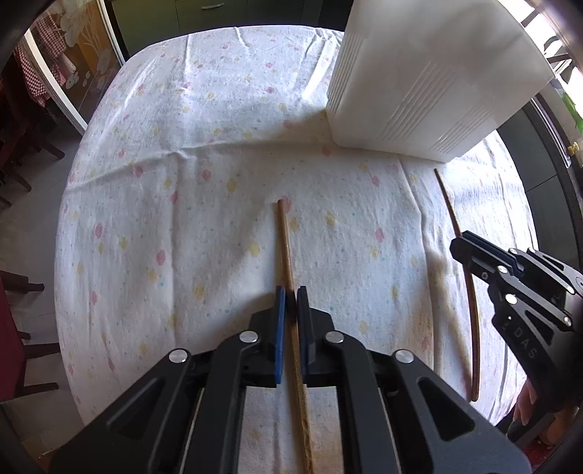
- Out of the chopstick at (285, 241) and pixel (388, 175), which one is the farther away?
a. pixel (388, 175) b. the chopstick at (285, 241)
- a
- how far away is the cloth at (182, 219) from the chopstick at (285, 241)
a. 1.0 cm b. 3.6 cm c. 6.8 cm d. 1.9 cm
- c
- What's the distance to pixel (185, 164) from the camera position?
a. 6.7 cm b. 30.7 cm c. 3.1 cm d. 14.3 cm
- d
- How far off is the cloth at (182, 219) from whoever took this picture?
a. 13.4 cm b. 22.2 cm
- a
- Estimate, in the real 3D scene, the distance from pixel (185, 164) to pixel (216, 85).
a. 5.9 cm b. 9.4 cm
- b
